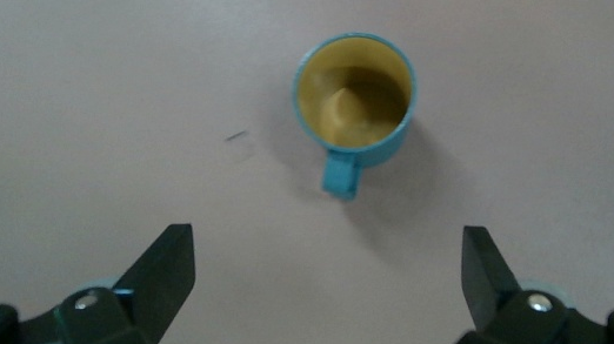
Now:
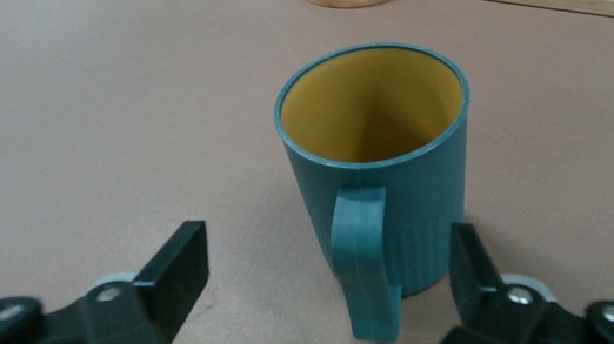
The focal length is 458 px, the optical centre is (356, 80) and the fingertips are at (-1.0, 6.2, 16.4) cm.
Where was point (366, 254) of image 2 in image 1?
[341, 191]
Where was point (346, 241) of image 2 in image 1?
[330, 182]
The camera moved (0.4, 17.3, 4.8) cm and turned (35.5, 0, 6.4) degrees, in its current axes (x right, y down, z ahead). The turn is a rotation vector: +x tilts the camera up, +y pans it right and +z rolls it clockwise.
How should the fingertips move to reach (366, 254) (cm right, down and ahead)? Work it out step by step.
In image 1: (341, 191)
Lens distortion: small
Corrected for the turn = (341, 191) rotated by (-35.5, 0, -6.4) degrees = (374, 610)
Disparity in y = 610 - 254 = 356 px
Pixels from centre = 610 - 80 = 530 px
Depth = (focal length * move down - pixels from centre * move ahead) / disparity = (458 * 17.3 - 530 * 4.8) / 356 = (7923.4 - 2544) / 356 = 5379.4 / 356 = 15.1 cm
Right of the camera = (x - centre x) * depth / focal length = (366 - 356) * 15.1 / 458 = 0.3 cm
Down from the camera = (y - centre y) * depth / focal length = (254 - 80) * 15.1 / 458 = 5.7 cm
From the fingertips = (right, down, depth) - fingertips = (0.3, 5.7, 15.1) - (-1.0, 6.2, 16.4) = (1.3, -0.5, -1.3) cm
Between the fingers? yes
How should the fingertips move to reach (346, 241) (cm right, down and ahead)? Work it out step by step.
In image 1: (330, 182)
Lens distortion: small
Corrected for the turn = (330, 182) rotated by (-35.5, 0, -6.4) degrees = (356, 593)
Disparity in y = 593 - 241 = 352 px
Pixels from centre = 593 - 80 = 513 px
Depth = (focal length * move down - pixels from centre * move ahead) / disparity = (458 * 17.3 - 513 * 4.8) / 352 = (7923.4 - 2462.4) / 352 = 5461 / 352 = 15.5 cm
Right of the camera = (x - centre x) * depth / focal length = (346 - 356) * 15.5 / 458 = -0.3 cm
Down from the camera = (y - centre y) * depth / focal length = (241 - 80) * 15.5 / 458 = 5.4 cm
From the fingertips = (right, down, depth) - fingertips = (-0.3, 5.4, 15.5) - (-1.0, 6.2, 16.4) = (0.7, -0.8, -0.9) cm
Between the fingers? yes
